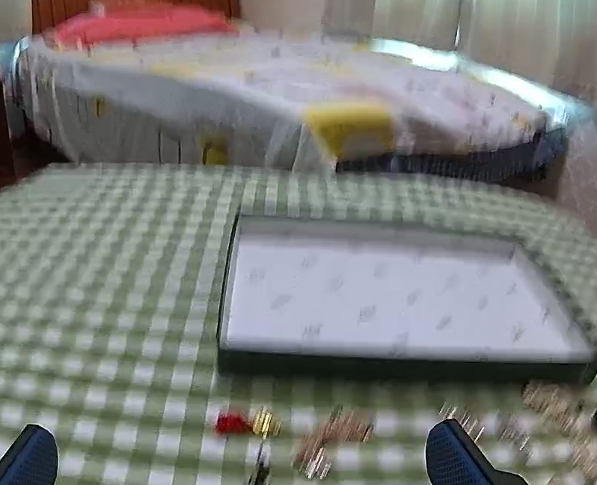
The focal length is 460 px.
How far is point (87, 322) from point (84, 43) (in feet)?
6.363

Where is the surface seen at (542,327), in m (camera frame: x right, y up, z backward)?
(0.248, -0.077, -0.410)

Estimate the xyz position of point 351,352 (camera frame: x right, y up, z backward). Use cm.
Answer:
(3.7, -7.4, -30.6)

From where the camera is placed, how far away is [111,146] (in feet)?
4.109

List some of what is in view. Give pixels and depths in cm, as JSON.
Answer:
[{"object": "shallow dark tray", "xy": [402, 366], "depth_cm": 31.5}, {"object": "green checked tablecloth", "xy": [87, 325], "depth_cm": 34.7}]

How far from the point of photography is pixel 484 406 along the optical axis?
0.318 metres

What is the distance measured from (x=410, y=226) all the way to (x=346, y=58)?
1.288m

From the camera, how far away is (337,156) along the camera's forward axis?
79.4cm

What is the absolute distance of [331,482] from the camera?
0.251 metres

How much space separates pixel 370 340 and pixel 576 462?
7.82 inches

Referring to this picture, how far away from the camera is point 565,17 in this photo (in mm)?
1413

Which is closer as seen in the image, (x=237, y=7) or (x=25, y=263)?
(x=25, y=263)

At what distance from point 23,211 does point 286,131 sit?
432 mm

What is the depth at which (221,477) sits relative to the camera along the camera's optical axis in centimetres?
24.5

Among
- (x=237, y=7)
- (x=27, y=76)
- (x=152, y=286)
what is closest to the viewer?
(x=152, y=286)

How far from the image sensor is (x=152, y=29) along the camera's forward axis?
200.1cm

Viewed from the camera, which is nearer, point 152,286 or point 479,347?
point 479,347

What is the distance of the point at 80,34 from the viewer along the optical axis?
6.087 ft
